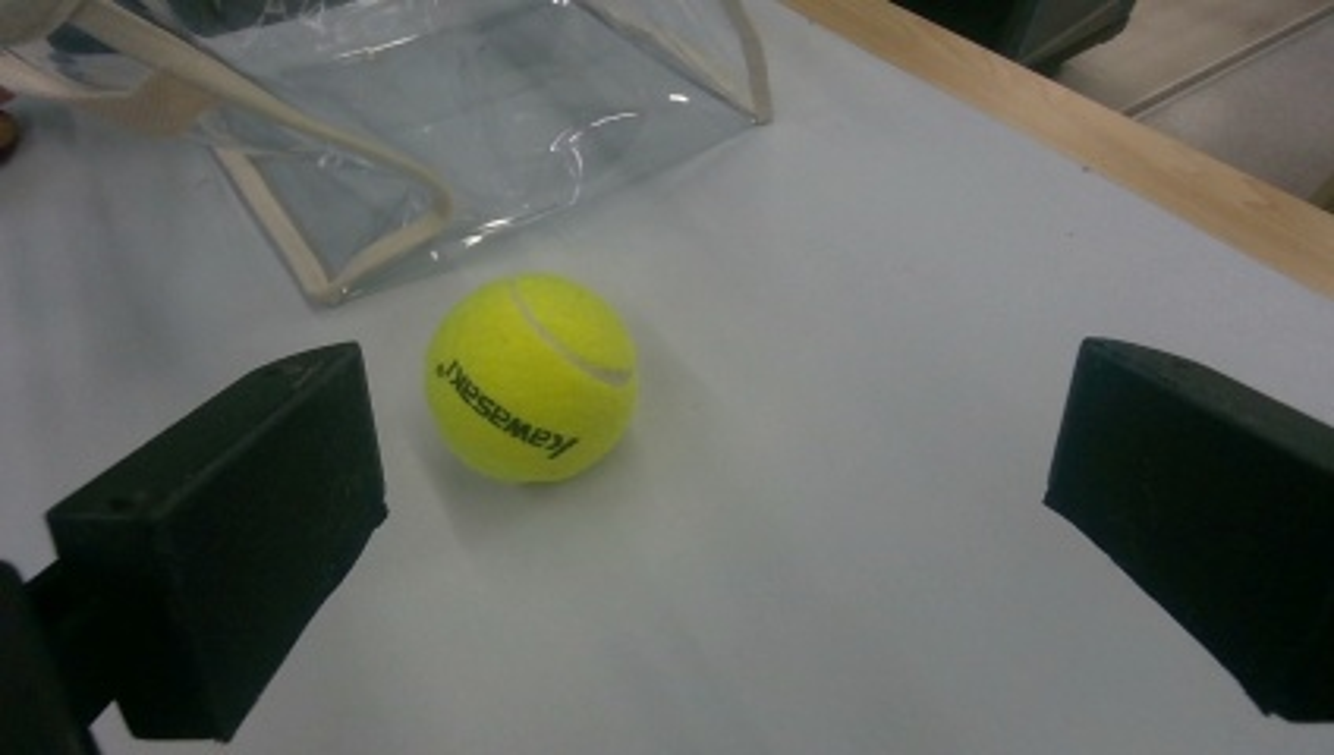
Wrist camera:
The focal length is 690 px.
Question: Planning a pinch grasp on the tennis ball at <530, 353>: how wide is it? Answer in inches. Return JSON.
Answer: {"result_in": 2.4}

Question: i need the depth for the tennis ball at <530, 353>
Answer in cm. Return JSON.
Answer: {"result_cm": 19.3}

